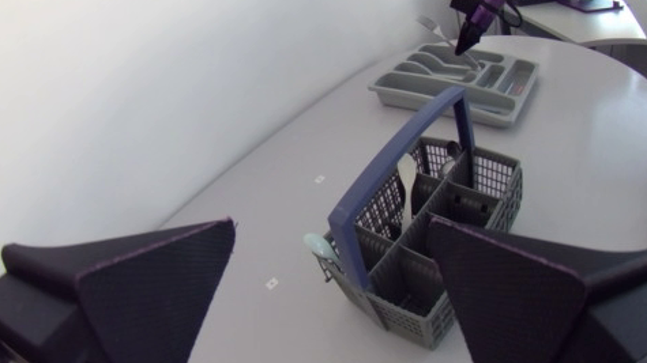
How far is pixel (466, 8) from me, looking through this camera (centimetres)? A rough figure will do. Tell me briefly.
The camera is 53 cm from pixel (466, 8).

Report the depth value at pixel (149, 139). In centimetres, please. A rough figure will do. Tell me briefly.
It's about 62 cm away.

From where this photo was taken, how far away is pixel (323, 282) (centimetres)? A rough figure will do. Tell me briefly.
43 cm.

Compute the depth of pixel (301, 295) in camera coordinates. In centimetres, please. A rough figure will do. Tell me briefly.
43 cm from the camera.

Depth estimate for pixel (162, 105), please. In centimetres, please. A rough figure will do. Tell me briefly.
About 62 cm.

Does pixel (307, 37) lie farther from the camera than pixel (508, 214)? (Y/N)
Y

How far apart, point to point, are pixel (323, 282) and pixel (149, 139) (centimetres)? A rough figure will do. Tell me briefly.
About 50 cm apart.

How far is pixel (307, 37) to pixel (301, 295) (centimetres)? A rough figure will do. Tell me briefly.
About 69 cm, straight-line.

